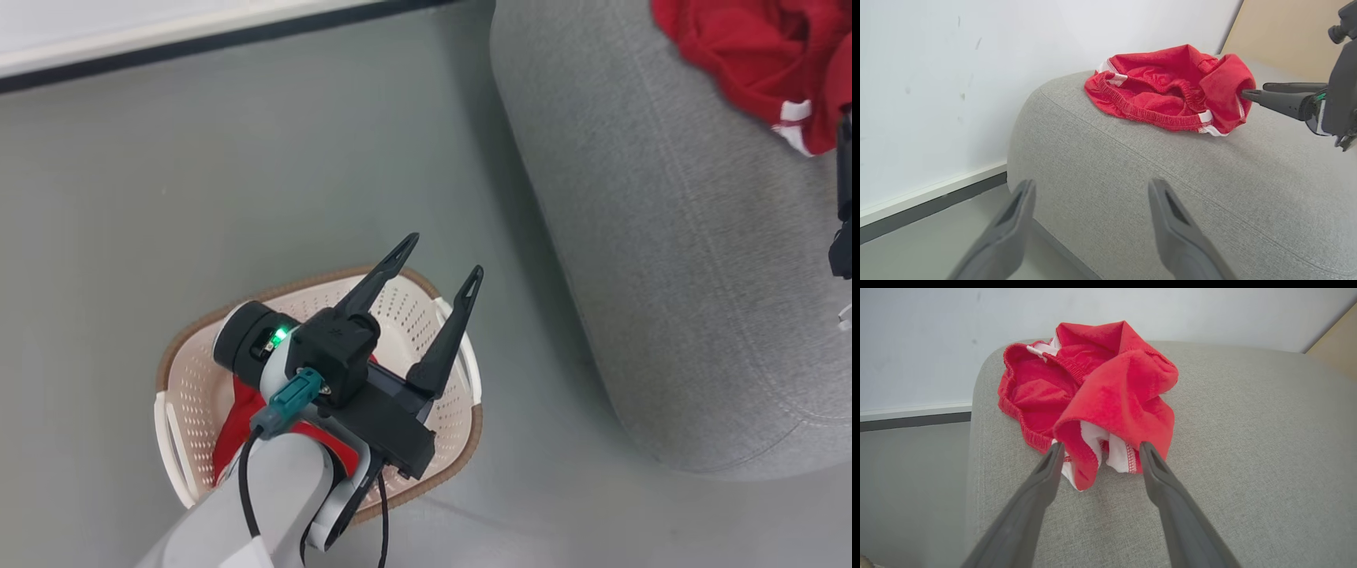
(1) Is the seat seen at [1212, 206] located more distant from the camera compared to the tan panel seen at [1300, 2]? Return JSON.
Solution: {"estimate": false}
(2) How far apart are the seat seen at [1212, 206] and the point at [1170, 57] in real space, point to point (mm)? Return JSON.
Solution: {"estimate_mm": 247}
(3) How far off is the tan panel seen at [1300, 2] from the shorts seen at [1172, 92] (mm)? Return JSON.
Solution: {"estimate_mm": 1061}
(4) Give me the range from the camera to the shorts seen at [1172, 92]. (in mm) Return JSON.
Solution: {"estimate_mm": 450}
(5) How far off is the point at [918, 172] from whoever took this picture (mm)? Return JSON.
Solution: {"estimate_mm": 484}
